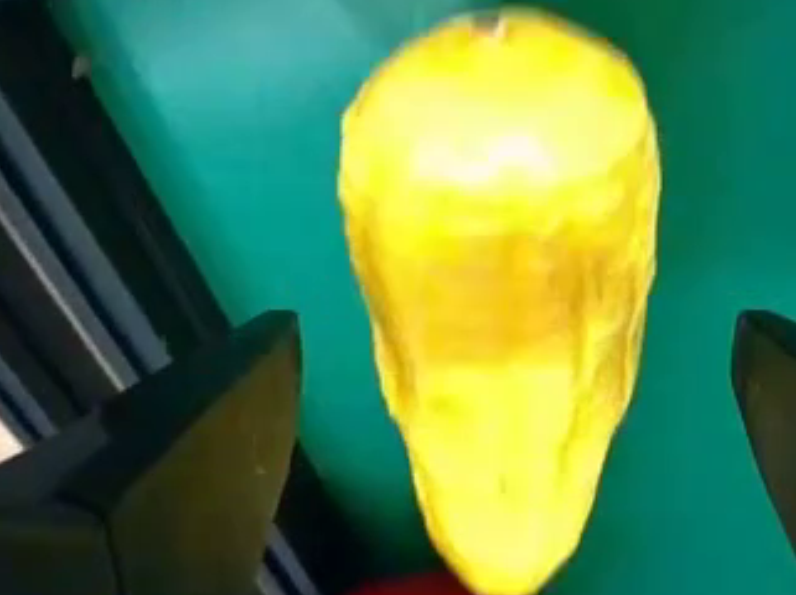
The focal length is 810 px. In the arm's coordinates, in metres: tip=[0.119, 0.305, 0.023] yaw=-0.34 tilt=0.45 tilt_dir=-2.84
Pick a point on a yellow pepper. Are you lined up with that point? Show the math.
Yellow pepper: pixel (502, 142)
Where the gripper would land: (528, 352)
Offset right in the picture: about -0.001 m
Offset up in the picture: about 0.039 m
Picture right, in the arm's axes = (cos(yaw), sin(yaw)) = (cos(-0.34), sin(-0.34)) = (0.943, -0.333)
Picture up, in the arm's axes = (-sin(yaw), cos(yaw)) = (0.333, 0.943)
Move = offset right * picture right + offset up * picture up = -0.001 * (0.943, -0.333) + 0.039 * (0.333, 0.943) = (0.012, 0.037) m
Goal = tip + move = (0.119, 0.305) + (0.012, 0.037) = (0.131, 0.342) m
Length of the move = sqrt(0.012^2 + 0.037^2) = 0.039 m
Lined up (within 0.02 m)? 0.039 >= 0.02, so no
